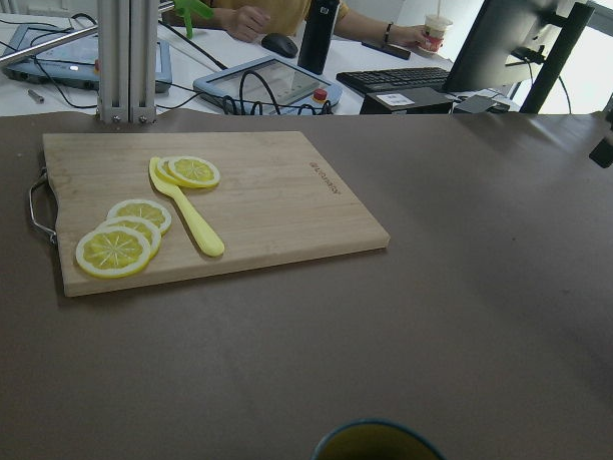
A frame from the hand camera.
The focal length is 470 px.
Say the depth of point (319, 158). I need it in cm. Just the number.

61.8

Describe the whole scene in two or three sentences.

A wooden board with lemon slices and a yellow spoon-like utensil rests on a brown tabletop. Behind it, a person sits at a white desk with a keyboard, a monitor and some control devices with cables. The rim of a round object peeks in at the bottom edge.

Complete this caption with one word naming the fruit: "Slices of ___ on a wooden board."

Lemon

what is distance of point (1, 34) to the camera
I need it in cm. Just the number.

96.0

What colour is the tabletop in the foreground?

The tabletop is brown.

How far away does point (237, 127) sit from the point where this was shot? I need it in cm. Just the number.

65.8

Which has more distance from the camera: the cutting board at (213, 207) or point (402, 33)?

point (402, 33)

